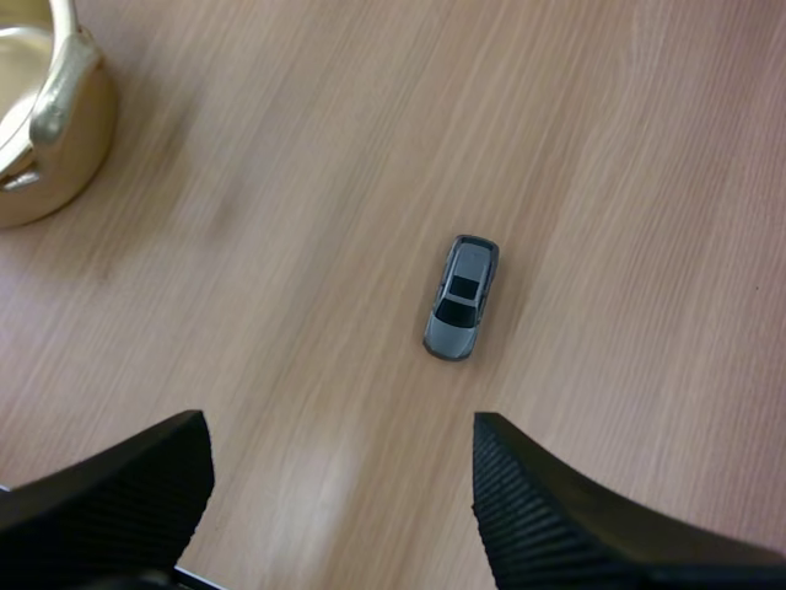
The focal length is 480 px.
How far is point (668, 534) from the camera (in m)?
0.061
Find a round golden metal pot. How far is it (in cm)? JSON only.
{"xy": [58, 101], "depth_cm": 19.3}
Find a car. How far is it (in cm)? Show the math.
Location: (470, 267)
Edges: (443, 359), (478, 238)
Span in the image = sqrt((478 - 443)^2 + (359 - 238)^2) = 126 px
Physical span ≈ 6.7 cm
Depth = focal length * physical span / span in the image = 480 * 6.7 / 126 = 25.5 cm
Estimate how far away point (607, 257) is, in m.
0.268
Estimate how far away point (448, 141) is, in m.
0.279
